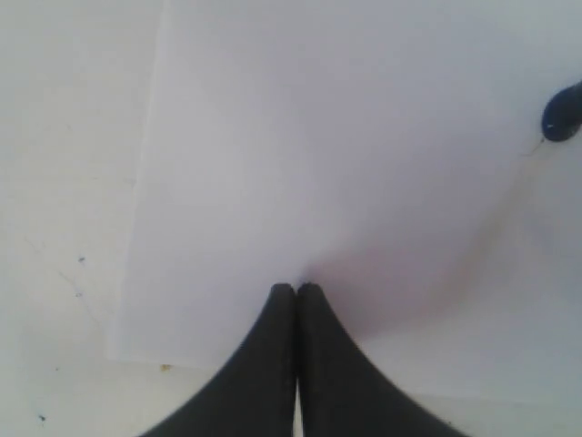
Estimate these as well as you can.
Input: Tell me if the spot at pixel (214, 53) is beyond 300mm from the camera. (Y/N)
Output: N.
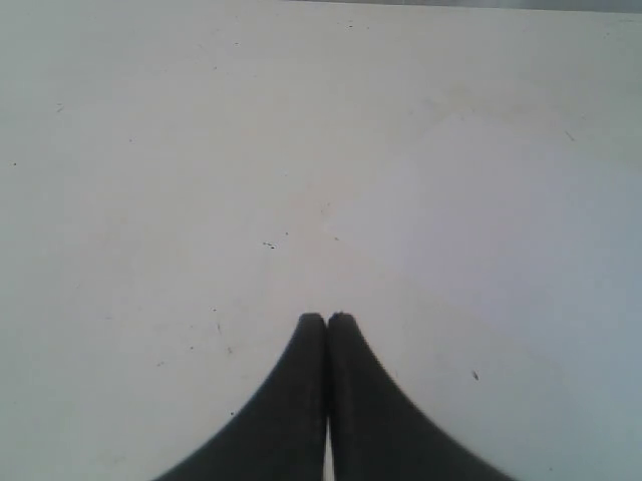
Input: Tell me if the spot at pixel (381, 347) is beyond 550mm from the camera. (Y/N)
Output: N.
